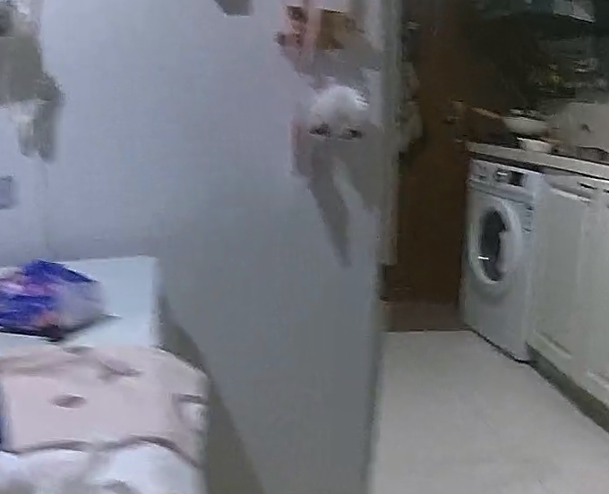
Range to the spot at (369, 310) (metres)? Roughly is fine. Digits only. Answer: 1.3
The spot at (144, 254) and the washing machine: which one is nearer to the camera? Answer: spot at (144, 254)
What's the length of the vector from the spot at (605, 32) to the spot at (440, 174) (metres)? Roughly is fine. Digits only. Answer: 1.2
